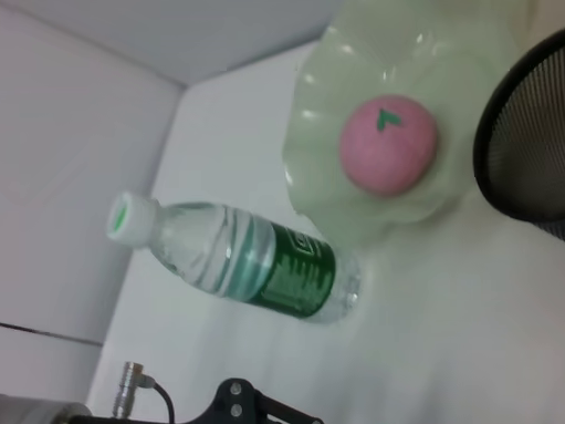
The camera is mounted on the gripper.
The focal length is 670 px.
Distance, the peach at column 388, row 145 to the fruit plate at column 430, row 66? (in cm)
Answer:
9.6 cm
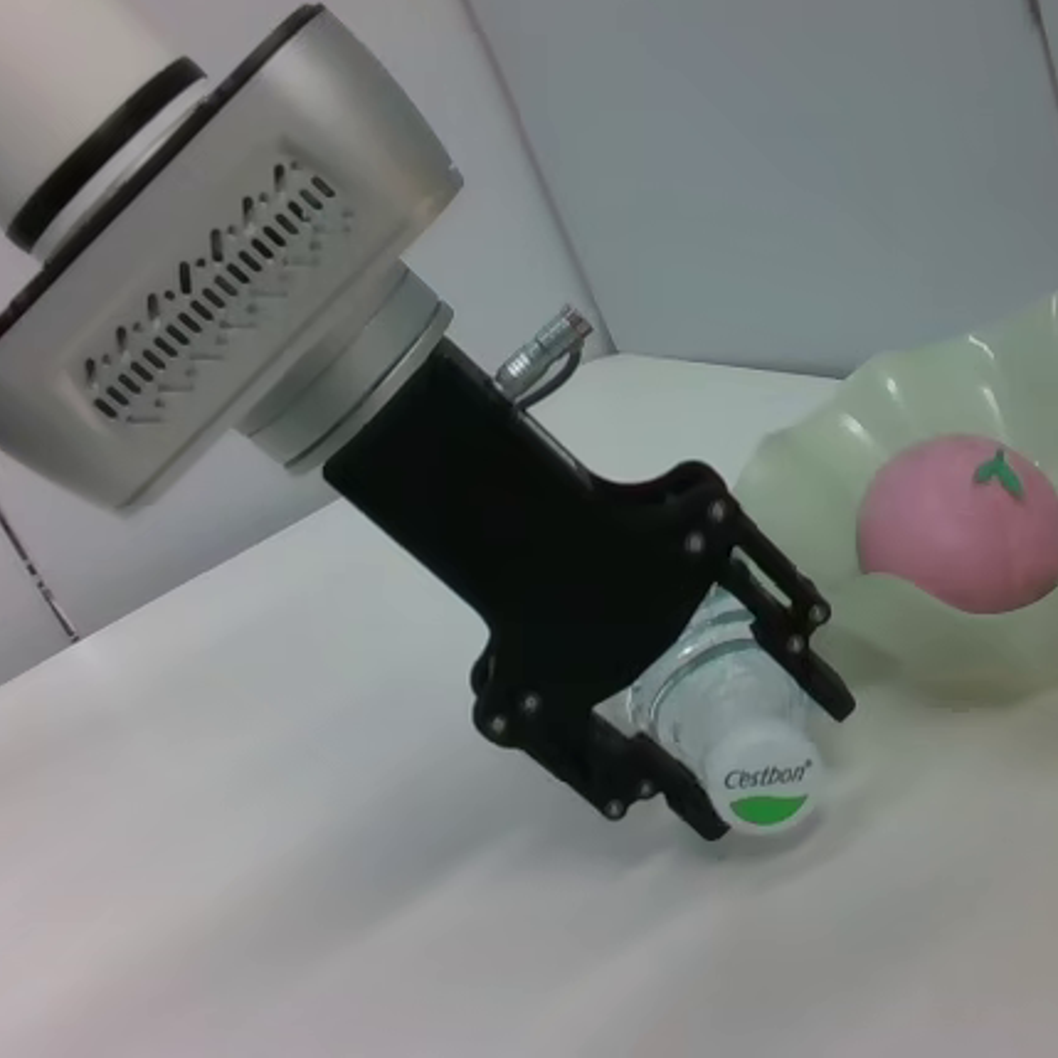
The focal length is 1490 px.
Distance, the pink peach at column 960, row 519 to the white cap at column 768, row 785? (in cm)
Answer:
11.1 cm
